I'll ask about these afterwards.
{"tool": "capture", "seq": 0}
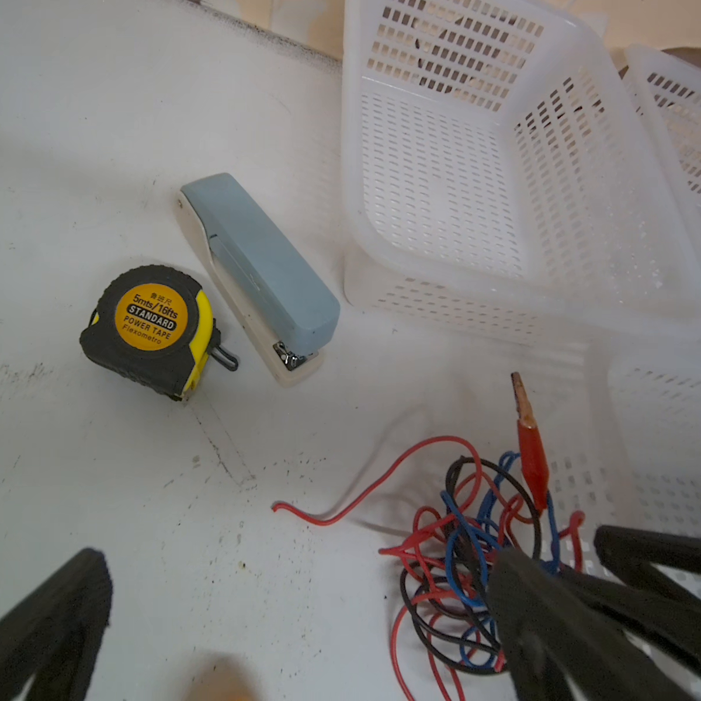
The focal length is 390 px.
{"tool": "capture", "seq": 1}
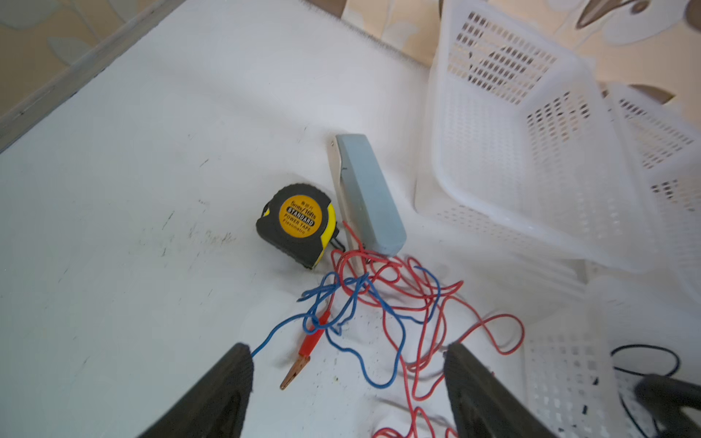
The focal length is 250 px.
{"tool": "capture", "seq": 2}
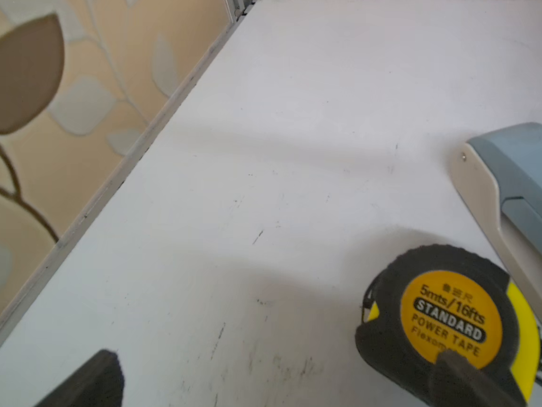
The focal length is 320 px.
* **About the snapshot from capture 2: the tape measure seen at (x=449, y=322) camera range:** 14.2 cm
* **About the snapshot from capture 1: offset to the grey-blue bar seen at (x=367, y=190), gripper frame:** right by 2.0 cm, up by 0.3 cm, forward by 16.6 cm
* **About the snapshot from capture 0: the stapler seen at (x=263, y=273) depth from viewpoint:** 23.5 cm
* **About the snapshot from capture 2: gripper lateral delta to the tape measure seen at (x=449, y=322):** right by 7.8 cm
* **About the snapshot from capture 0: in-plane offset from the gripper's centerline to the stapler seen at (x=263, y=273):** left by 2.0 cm, up by 2.1 cm
